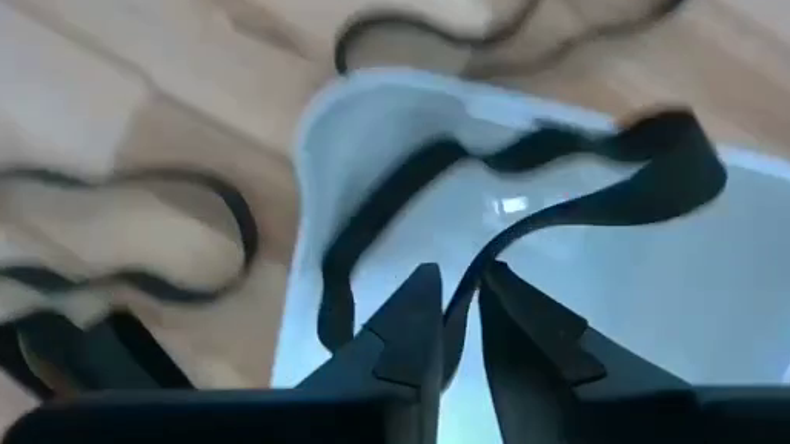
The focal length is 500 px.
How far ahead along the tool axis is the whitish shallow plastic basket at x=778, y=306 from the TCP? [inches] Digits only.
3.4
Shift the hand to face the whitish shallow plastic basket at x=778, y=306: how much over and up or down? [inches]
5.6 to the right, 2.4 down
